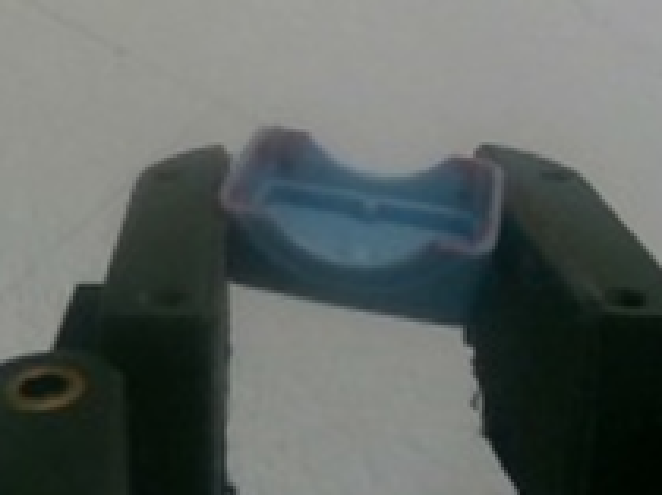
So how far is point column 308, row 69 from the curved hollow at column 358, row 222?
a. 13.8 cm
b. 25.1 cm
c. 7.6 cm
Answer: a
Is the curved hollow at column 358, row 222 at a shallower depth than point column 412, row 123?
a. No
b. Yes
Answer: b
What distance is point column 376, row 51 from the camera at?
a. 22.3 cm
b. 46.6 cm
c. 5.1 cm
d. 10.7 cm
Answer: a
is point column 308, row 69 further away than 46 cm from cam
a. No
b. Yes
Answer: a
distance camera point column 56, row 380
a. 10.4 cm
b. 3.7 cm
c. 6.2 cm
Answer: c
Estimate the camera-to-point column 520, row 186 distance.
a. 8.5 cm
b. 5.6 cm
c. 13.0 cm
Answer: a
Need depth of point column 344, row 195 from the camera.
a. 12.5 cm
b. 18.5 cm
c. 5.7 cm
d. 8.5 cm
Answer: d
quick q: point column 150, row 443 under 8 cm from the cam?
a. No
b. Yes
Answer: b
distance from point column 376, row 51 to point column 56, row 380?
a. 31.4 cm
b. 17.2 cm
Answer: b
